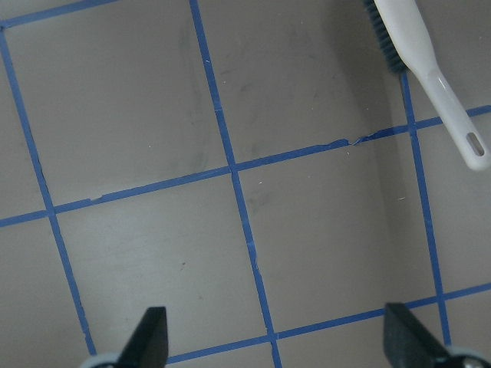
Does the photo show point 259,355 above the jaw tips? No.
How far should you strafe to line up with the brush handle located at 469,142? 23.0 cm right.
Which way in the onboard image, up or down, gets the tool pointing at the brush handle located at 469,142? Up.
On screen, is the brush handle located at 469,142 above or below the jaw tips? Above.
